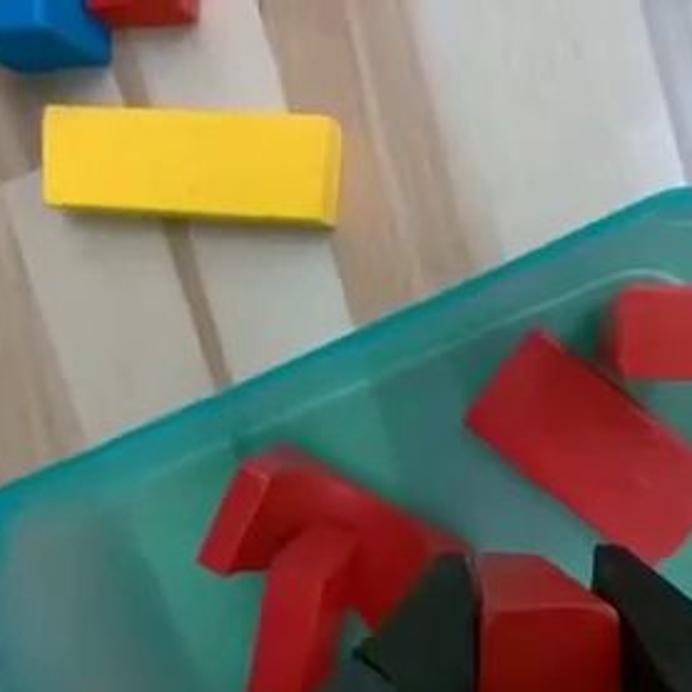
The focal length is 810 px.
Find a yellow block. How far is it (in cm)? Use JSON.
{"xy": [185, 163], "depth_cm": 19.8}
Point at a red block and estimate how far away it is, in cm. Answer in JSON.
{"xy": [556, 419], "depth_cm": 19.0}
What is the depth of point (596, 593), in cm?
9.3
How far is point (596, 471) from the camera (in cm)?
18.9
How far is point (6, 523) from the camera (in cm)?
17.8
